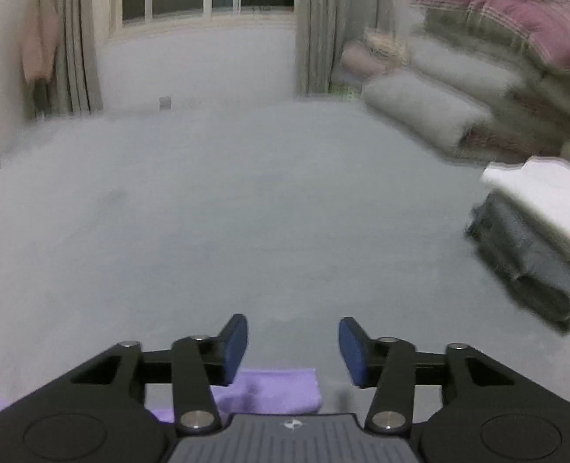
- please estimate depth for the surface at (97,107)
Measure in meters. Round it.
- Roughly 1.94 m.
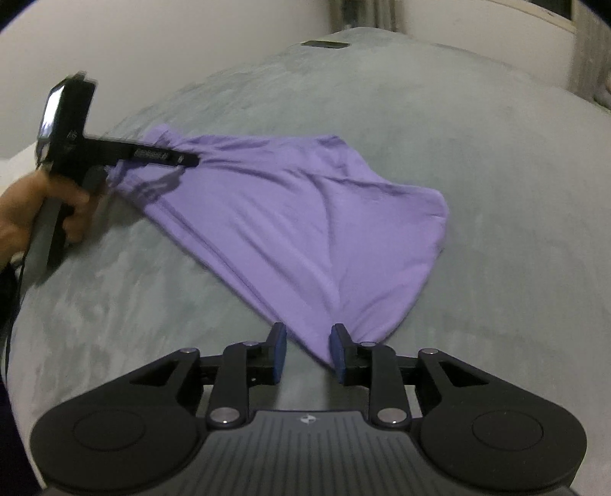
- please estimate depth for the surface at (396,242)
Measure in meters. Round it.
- Roughly 0.20 m.
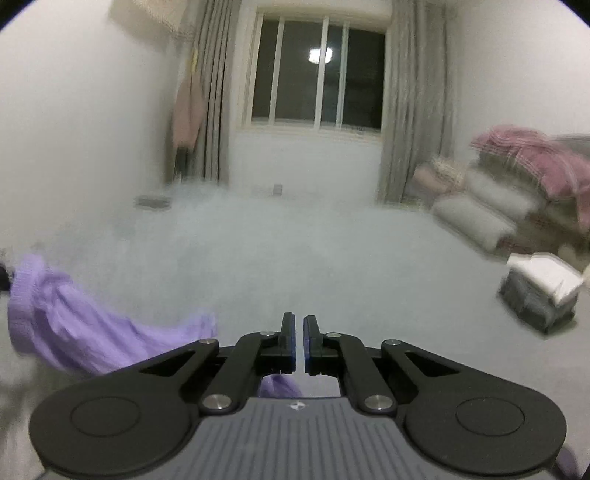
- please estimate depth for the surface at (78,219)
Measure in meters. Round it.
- Roughly 1.28 m.
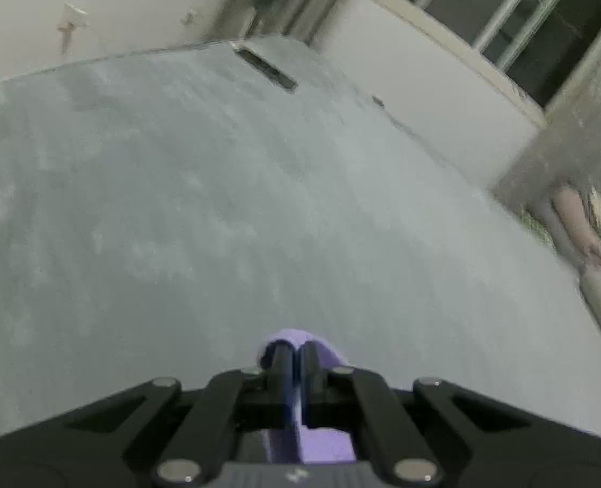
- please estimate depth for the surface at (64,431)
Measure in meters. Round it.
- Roughly 0.06 m.
